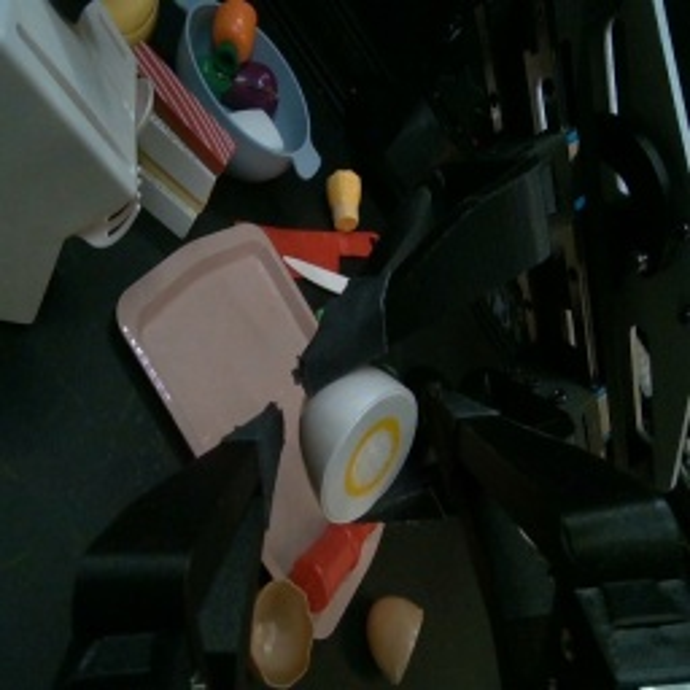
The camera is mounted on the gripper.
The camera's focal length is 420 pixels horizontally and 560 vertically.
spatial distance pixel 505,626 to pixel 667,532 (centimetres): 4.2
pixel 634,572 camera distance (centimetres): 7.2
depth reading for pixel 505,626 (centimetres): 10.0
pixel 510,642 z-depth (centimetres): 10.0
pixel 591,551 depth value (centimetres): 7.2
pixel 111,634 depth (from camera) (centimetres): 6.8
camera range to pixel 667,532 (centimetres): 7.3
